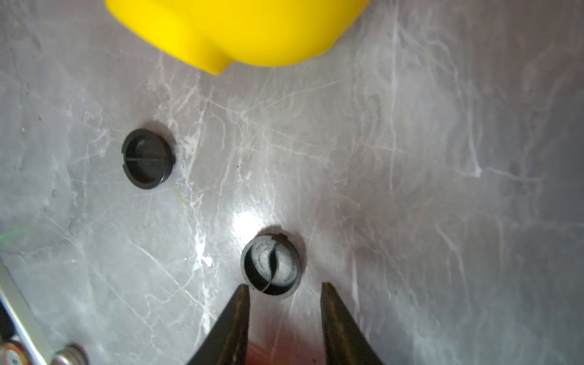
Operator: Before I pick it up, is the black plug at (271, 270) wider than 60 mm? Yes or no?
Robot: no
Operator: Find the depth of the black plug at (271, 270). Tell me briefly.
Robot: Estimated at 123 mm.
